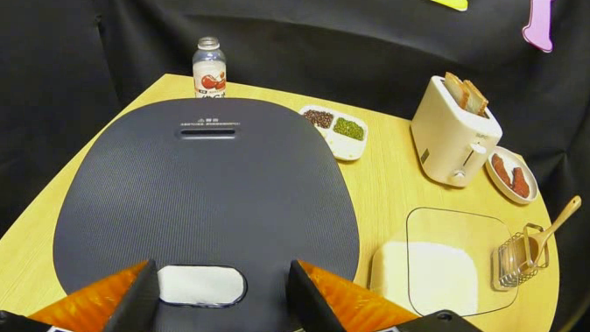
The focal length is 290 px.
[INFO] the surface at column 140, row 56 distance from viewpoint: 68.3 centimetres.
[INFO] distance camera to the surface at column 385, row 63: 65.8 centimetres.
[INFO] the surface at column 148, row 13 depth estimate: 58.5 centimetres.
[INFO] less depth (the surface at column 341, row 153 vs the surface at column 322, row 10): The surface at column 341, row 153.
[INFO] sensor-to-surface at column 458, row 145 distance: 42.7 centimetres.
